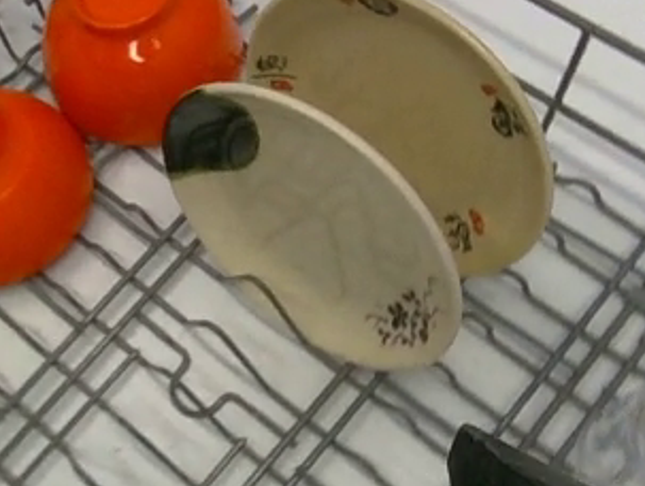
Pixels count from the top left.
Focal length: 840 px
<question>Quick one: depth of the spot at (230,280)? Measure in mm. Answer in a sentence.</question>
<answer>From the viewpoint of this photo, the spot at (230,280) is 417 mm away.</answer>
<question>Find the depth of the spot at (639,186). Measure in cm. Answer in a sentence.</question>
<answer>The spot at (639,186) sits 44.4 cm from the camera.</answer>
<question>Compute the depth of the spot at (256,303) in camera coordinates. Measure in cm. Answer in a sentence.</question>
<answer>In camera coordinates, the spot at (256,303) has a depth of 41.6 cm.</answer>
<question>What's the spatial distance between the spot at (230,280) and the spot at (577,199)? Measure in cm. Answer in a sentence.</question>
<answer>Taking depth into account, the spot at (230,280) and the spot at (577,199) are 17.7 cm apart.</answer>
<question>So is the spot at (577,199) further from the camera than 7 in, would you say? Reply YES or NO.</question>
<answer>YES</answer>
